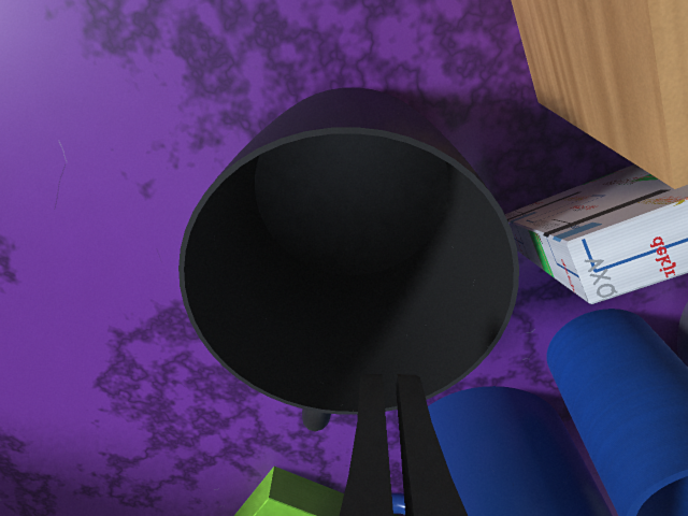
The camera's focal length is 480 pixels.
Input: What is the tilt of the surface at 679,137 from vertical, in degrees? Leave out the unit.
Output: 90
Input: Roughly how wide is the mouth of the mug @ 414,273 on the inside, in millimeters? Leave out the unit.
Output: 88
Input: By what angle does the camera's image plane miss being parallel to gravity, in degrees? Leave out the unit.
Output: 60
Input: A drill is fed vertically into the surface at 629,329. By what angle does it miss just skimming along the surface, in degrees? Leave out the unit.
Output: 2
